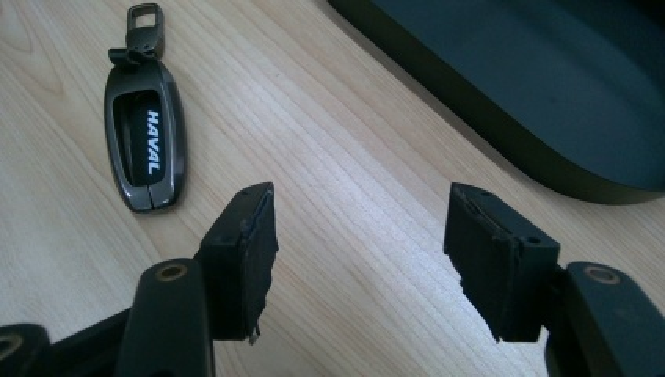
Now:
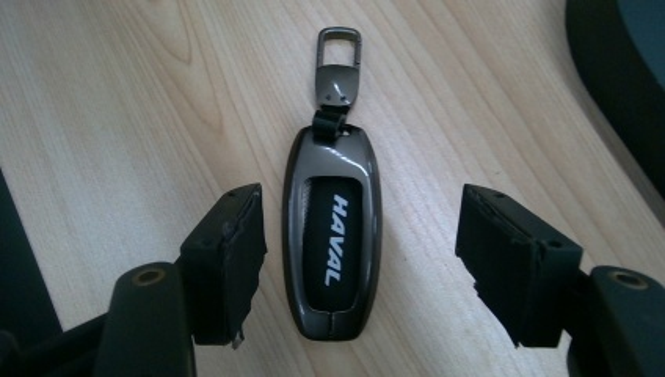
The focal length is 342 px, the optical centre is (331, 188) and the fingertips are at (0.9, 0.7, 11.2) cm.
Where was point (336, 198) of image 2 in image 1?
[149, 112]
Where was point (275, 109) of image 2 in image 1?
[102, 68]
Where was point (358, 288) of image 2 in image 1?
[170, 168]
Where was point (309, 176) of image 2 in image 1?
[117, 95]
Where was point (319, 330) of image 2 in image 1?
[142, 202]
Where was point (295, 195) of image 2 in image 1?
[110, 111]
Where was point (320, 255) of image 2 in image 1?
[142, 153]
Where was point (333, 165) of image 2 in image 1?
[135, 85]
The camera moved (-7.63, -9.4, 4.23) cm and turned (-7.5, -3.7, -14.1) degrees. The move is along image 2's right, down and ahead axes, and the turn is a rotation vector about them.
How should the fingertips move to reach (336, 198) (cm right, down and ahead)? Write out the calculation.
Same point in image 1: (149, 112)
Lens distortion: small
Without the rotation = (149, 112) rotated by (7.5, 3.7, 14.1) degrees = (198, 26)
Shift in y = 26 - 198 = -172 px
Pixels from centre = 26 - 188 = -162 px
Depth = (focal length · move down - pixels from centre · move ahead) / shift = (342 · (-9.4) - (-162) · 4.23) / (-172) = (-3214.8 - (-685.26)) / (-172) = -2529.54 / (-172) = 14.7 cm
Right of the camera = (x - centre x) · depth / focal length = (336 - 331) · 14.7 / 342 = 0.2 cm
Down from the camera = (y - centre y) · depth / focal length = (198 - 188) · 14.7 / 342 = 0.4 cm
Offset = (right, down, depth) - fingertips = (0.2, 0.4, 14.7) - (0.9, 0.7, 11.2) = (-0.7, -0.3, 3.5) cm
Between the fingers? no
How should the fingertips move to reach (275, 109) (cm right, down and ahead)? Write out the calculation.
Same point in image 1: (102, 68)
Lens distortion: small
Without the rotation = (102, 68) rotated by (7.5, 3.7, 14.1) degrees = (161, -31)
Shift in y = -31 - 109 = -140 px
Pixels from centre = -31 - 188 = -219 px
Depth = (focal length · move down - pixels from centre · move ahead) / shift = (342 · (-9.4) - (-219) · 4.23) / (-140) = (-3214.8 - (-926.37)) / (-140) = -2288.43 / (-140) = 16.3 cm
Right of the camera = (x - centre x) · depth / focal length = (275 - 331) · 16.3 / 342 = -2.7 cm
Down from the camera = (y - centre y) · depth / focal length = (109 - 188) · 16.3 / 342 = -3.8 cm
Offset = (right, down, depth) - fingertips = (-2.7, -3.8, 16.3) - (0.9, 0.7, 11.2) = (-3.6, -4.5, 5.1) cm
Between the fingers? no
